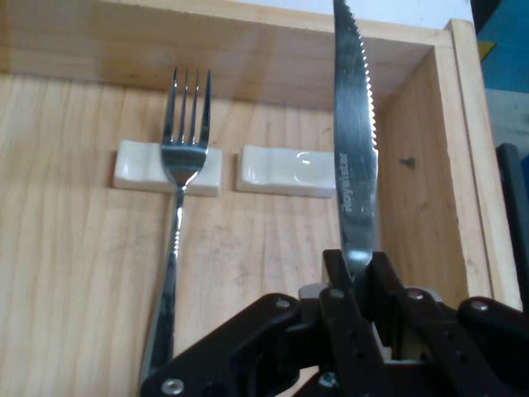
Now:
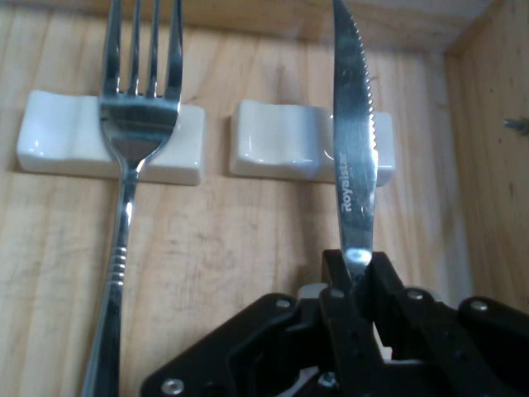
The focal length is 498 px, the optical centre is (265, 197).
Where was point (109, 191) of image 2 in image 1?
[165, 200]
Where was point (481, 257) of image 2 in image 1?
[390, 242]
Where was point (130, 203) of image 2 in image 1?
[180, 208]
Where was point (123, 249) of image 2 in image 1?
[177, 234]
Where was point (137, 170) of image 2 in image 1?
[184, 188]
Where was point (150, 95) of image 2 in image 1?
[191, 143]
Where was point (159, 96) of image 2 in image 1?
[195, 142]
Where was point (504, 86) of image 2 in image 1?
[404, 138]
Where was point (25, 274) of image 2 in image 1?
[118, 247]
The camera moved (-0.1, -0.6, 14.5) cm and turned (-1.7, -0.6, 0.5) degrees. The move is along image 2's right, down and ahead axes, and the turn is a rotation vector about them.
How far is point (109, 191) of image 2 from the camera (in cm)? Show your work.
In image 1: (165, 200)
Lens distortion: small
Without the rotation = (165, 200) rotated by (1.7, 0.6, -0.5) degrees = (170, 186)
Disparity in x = 170 - 109 = 61 px
Pixels from centre = 170 - 265 = -95 px
Depth = (focal length * move right - pixels from centre * move ahead) / disparity = (498 * (-0.1) - (-95) * 14.5) / 61 = (-49.8 - (-1377.5)) / 61 = 1327.7 / 61 = 21.8 cm
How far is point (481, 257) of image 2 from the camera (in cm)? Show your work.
In image 1: (390, 242)
Lens distortion: small
Without the rotation = (390, 242) rotated by (1.7, 0.6, -0.5) degrees = (396, 226)
Disparity in x = 396 - 481 = -85 px
Pixels from centre = 396 - 265 = 131 px
Depth = (focal length * move right - pixels from centre * move ahead) / disparity = (498 * (-0.1) - 131 * 14.5) / (-85) = (-49.8 - 1899.5) / (-85) = -1949.3 / (-85) = 22.9 cm
